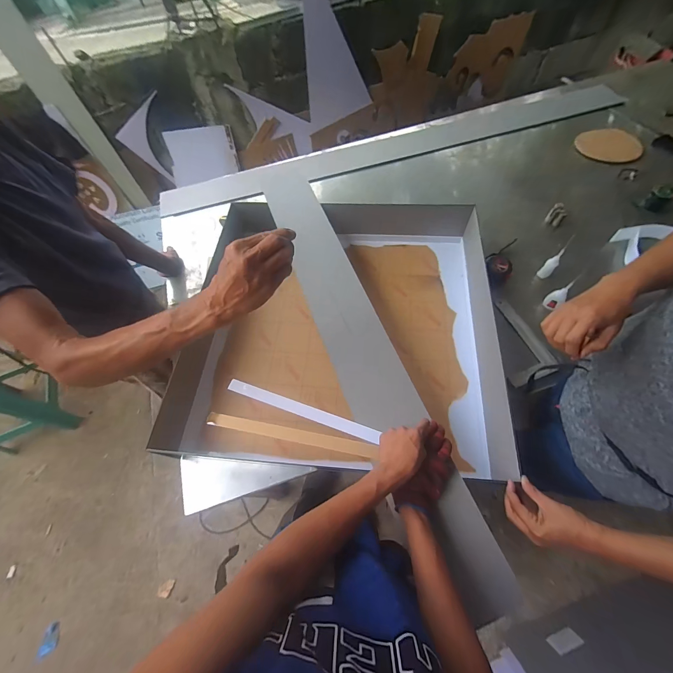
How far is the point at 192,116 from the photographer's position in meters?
1.55

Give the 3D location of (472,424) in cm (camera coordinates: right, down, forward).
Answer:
(35.3, 22.8, 81.1)

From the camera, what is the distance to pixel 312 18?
1393 millimetres

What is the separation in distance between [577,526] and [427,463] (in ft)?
0.77

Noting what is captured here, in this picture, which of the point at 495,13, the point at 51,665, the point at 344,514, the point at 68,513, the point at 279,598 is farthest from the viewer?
the point at 495,13

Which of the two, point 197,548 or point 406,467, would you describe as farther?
point 197,548

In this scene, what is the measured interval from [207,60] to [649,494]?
6.816 ft

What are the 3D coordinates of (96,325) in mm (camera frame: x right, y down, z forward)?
(-516, -25, 671)

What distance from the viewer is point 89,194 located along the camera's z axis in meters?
1.66

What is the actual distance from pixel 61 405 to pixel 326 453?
1436mm

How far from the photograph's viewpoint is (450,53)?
162.7 centimetres

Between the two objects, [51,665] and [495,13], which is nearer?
[51,665]

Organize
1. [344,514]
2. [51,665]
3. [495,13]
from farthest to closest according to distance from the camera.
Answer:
[495,13] → [51,665] → [344,514]

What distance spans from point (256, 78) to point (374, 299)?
135.0 centimetres

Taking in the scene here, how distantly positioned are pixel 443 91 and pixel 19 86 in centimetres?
201.4

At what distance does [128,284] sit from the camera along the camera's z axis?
722 mm

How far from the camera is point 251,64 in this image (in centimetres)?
146.9

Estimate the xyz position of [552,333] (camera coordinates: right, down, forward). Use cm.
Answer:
(37.2, -0.6, 53.6)

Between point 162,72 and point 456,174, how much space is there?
4.478 ft

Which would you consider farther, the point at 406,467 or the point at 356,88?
the point at 356,88

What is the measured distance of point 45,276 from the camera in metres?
0.56

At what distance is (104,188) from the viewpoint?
1.69m

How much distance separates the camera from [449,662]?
0.38 meters
